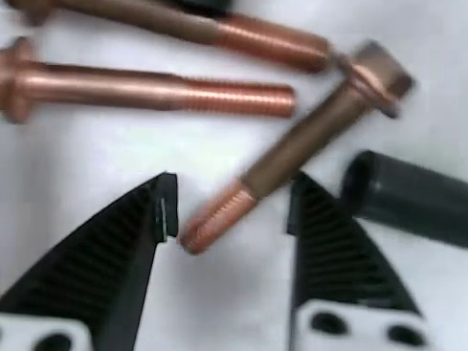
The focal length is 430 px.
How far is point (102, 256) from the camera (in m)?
0.096
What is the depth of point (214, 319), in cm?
14.5
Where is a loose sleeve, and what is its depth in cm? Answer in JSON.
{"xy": [424, 201], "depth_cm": 11.4}
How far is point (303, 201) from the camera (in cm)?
11.2
